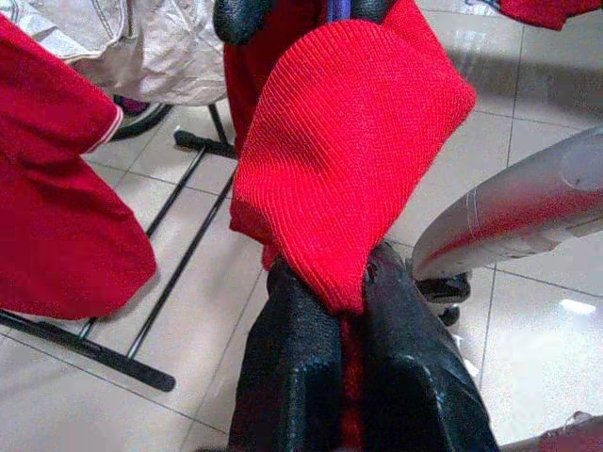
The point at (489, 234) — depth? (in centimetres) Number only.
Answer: 41
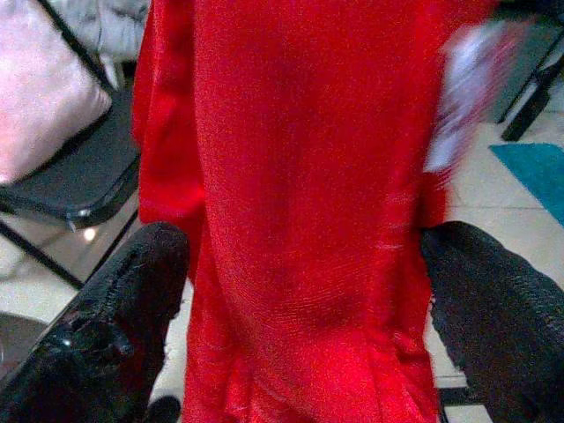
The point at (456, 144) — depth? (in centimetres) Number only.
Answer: 8
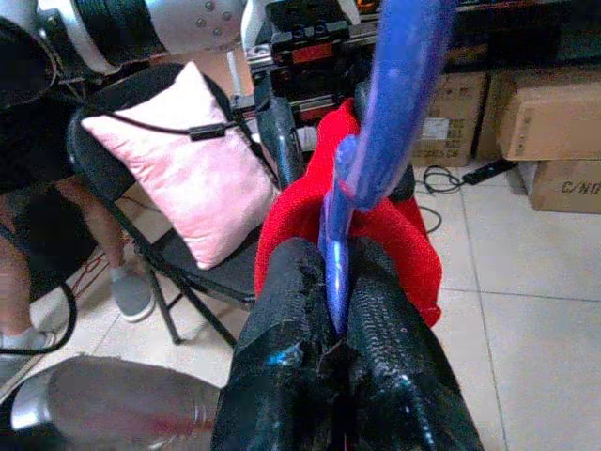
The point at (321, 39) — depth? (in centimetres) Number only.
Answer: 17
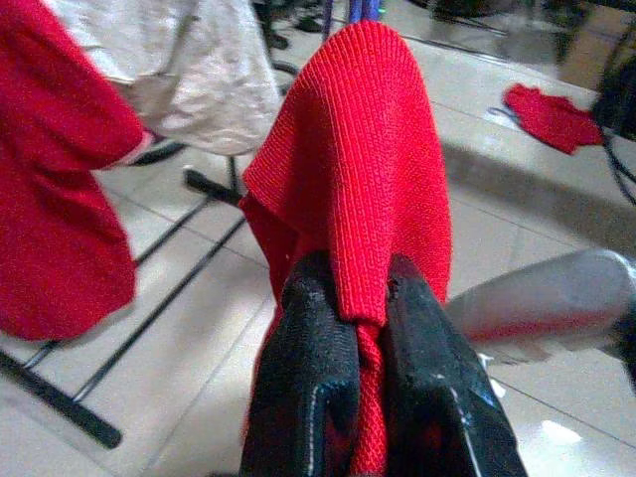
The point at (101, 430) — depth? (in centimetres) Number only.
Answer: 75
